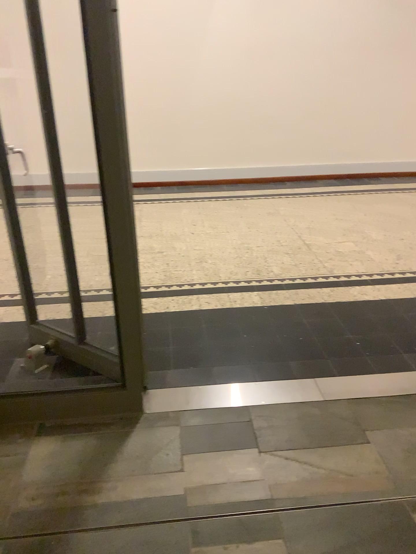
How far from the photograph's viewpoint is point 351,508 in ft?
5.21

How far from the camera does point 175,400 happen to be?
2.10 meters

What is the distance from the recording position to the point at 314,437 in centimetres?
188

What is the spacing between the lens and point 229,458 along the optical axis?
179cm

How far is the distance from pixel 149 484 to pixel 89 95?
138cm

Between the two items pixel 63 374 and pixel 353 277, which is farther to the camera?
pixel 353 277

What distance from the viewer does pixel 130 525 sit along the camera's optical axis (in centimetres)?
153

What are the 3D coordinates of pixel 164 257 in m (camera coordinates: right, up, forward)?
(-0.33, 0.11, 3.62)

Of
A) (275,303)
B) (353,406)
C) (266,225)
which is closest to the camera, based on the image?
(353,406)

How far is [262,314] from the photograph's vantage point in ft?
9.30

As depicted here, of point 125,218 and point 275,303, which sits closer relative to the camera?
point 125,218

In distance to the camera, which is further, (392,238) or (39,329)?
(392,238)

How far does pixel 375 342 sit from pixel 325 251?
1.34 m

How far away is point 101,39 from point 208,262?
2.25m

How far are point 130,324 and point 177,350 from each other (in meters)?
0.60

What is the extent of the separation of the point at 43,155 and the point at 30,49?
326mm

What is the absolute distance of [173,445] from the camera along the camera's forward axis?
185 centimetres

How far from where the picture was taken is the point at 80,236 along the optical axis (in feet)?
8.39

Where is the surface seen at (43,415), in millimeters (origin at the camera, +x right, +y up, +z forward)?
(-703, -621, 1974)

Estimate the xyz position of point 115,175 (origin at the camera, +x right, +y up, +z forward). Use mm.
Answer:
(-325, 337, 1619)

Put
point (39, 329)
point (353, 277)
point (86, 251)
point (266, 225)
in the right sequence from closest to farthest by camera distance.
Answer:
point (39, 329) < point (86, 251) < point (353, 277) < point (266, 225)

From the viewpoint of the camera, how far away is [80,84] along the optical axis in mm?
1487

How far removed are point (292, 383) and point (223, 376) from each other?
13.2 inches
